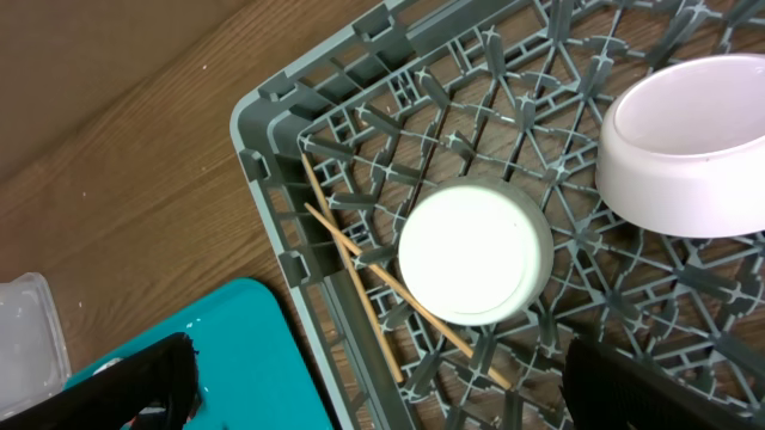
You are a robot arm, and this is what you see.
**Question:** how much to nudge the hand left or right for the white bowl at 681,153
In inches, please.
**Answer:** Looks like 6.4 inches right.

**Question:** Distance from the jaw tips to the grey dish rack at 460,87 along the approach axis in inches?
**Answer:** About 11.9 inches, forward only.

**Question:** How far forward is the white bowl at 681,153, measured from the fingertips along where the gripper points in inches?
**Answer:** 5.2 inches forward.

